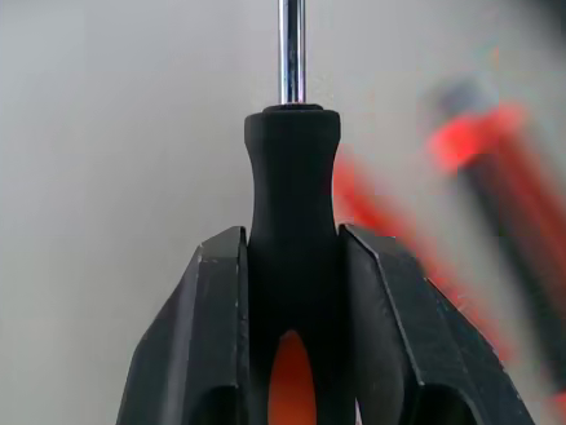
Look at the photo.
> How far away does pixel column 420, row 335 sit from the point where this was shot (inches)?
That's 2.6 inches.
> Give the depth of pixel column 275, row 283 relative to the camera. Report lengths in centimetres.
Pixel column 275, row 283 sits about 8.8 centimetres away.
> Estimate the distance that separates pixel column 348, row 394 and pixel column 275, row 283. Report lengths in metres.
0.023 metres or so.
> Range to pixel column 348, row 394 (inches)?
Approximately 3.4 inches.
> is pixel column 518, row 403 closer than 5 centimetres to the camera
nope
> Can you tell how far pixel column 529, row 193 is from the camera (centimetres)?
That's 20.3 centimetres.
